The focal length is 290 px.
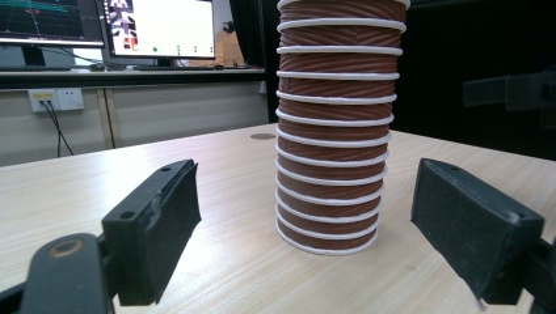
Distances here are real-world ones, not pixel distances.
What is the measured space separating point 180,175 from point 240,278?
13.3 centimetres

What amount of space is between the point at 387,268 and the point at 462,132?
2.217 feet

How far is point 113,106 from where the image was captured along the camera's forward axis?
128.9 centimetres

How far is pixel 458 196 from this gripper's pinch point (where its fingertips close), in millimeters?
55

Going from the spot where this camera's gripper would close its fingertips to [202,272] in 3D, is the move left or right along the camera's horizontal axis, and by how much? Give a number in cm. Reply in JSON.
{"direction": "left", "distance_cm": 6.1}

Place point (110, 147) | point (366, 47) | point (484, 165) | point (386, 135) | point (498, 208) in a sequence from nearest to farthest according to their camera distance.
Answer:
point (498, 208)
point (366, 47)
point (386, 135)
point (484, 165)
point (110, 147)

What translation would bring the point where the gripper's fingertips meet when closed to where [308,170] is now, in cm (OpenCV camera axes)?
(1.2, 0.2, 8.4)

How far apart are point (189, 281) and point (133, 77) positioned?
1.22 m

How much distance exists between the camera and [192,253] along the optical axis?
213 mm

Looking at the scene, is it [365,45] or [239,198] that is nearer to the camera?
[365,45]

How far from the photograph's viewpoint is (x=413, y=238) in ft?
0.76

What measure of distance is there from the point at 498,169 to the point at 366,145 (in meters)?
0.32

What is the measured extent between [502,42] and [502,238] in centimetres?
78.4

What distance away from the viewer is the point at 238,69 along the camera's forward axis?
1460 millimetres

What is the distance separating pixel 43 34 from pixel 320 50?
67.35 inches

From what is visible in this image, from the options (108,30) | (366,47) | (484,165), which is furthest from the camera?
(108,30)

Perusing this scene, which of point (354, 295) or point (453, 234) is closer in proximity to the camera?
point (453, 234)

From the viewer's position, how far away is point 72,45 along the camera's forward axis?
141.5 cm

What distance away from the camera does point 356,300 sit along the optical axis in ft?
0.56

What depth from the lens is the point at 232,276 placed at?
19.0cm

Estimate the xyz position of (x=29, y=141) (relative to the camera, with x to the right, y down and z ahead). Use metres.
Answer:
(-0.998, -0.062, 1.132)

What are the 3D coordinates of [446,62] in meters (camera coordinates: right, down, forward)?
(0.433, -0.246, 0.727)

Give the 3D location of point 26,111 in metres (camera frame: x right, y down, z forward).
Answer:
(-0.982, -0.179, 1.103)

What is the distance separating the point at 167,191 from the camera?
0.232 ft

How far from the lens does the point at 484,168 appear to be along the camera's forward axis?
393 mm

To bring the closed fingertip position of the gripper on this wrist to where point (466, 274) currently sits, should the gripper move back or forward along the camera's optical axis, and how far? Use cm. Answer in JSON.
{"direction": "back", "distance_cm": 4.2}

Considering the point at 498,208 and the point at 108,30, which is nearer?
the point at 498,208
